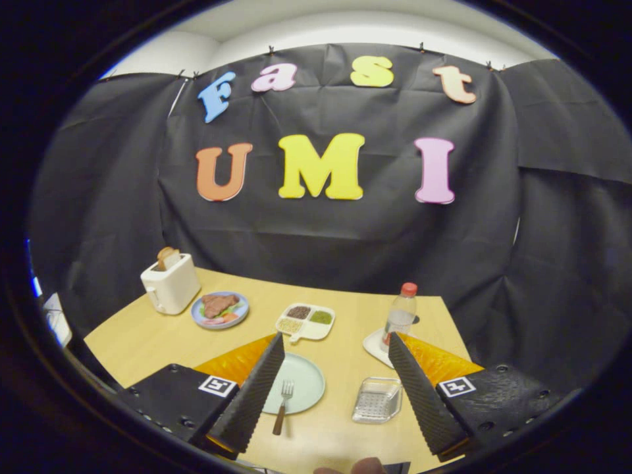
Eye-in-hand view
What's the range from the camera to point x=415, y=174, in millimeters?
686 millimeters
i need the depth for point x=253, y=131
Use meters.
0.762 meters
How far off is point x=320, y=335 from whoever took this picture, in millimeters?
508 millimeters
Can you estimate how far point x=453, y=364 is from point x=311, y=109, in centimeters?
91.2 centimeters
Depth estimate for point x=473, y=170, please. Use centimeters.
62.1 centimeters
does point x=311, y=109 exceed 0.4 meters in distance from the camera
Yes
